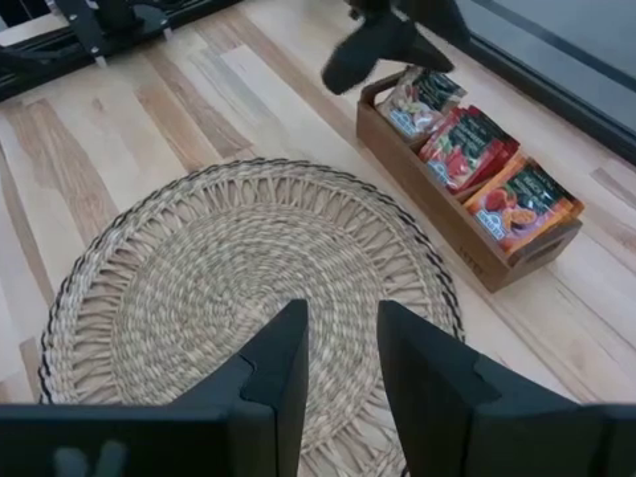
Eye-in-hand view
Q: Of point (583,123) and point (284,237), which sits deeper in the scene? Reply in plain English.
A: That would be point (583,123).
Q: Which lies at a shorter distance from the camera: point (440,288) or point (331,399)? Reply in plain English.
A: Closer: point (331,399)
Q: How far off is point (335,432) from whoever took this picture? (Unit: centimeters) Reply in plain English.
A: The depth is 32.9 cm.
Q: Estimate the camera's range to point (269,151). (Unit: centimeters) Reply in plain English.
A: Roughly 50.2 cm.
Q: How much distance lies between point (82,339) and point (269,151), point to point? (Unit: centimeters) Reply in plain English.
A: Somewhere around 27.6 cm.
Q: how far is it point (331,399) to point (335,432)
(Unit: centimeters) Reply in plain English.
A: They're about 2.5 cm apart.
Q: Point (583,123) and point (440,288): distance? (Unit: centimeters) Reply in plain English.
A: About 27.7 cm apart.
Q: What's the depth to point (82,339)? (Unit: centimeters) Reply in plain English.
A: Somewhere near 37.9 cm.
